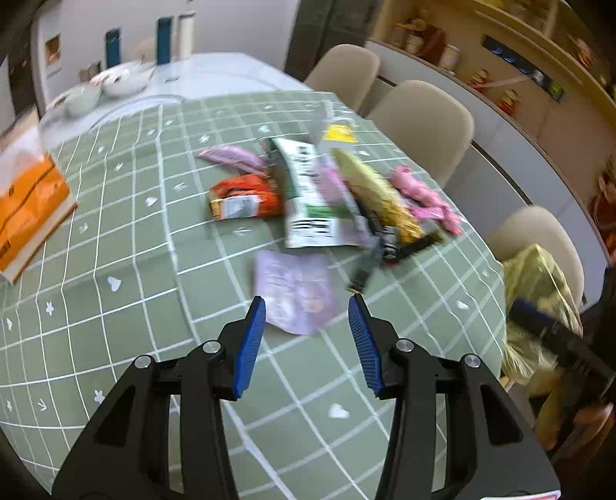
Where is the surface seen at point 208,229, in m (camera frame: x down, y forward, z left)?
(-0.016, 0.225, 0.098)

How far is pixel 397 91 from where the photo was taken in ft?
2.48

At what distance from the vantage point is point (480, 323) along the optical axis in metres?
0.23

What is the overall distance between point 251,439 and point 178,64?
1042 millimetres

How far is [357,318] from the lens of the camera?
0.330 ft

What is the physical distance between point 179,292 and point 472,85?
4.432 feet

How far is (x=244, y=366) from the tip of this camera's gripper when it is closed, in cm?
6.1

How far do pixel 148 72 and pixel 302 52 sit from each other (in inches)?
57.21

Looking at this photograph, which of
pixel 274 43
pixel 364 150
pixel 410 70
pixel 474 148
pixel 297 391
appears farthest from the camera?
pixel 274 43

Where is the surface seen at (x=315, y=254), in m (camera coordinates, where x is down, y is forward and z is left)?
(0.009, 0.237, -0.010)

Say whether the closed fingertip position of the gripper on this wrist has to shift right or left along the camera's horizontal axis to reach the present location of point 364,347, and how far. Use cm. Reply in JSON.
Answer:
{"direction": "right", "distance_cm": 2.4}

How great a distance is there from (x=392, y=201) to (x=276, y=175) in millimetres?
133

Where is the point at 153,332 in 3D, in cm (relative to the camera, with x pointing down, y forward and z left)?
(7.2, 15.7, 12.6)

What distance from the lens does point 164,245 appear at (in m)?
0.20

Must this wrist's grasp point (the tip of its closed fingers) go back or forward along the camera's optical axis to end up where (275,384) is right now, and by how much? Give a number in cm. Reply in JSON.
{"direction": "forward", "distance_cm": 3.0}

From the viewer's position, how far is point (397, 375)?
6.4cm

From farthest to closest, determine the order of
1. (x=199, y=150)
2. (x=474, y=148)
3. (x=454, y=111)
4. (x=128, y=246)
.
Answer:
(x=474, y=148), (x=454, y=111), (x=199, y=150), (x=128, y=246)

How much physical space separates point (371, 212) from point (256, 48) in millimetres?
1931

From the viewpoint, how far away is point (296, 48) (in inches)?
53.65

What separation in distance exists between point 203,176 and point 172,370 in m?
0.25

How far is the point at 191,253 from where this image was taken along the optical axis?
0.21 metres

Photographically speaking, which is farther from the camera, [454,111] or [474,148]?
[474,148]

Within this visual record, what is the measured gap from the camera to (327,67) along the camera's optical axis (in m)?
1.03

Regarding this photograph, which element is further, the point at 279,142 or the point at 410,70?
the point at 410,70

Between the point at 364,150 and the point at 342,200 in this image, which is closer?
the point at 342,200

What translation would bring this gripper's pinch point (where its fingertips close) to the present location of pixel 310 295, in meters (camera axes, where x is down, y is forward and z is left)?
(0.010, 0.080, -0.004)

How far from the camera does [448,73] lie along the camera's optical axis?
67.9 centimetres
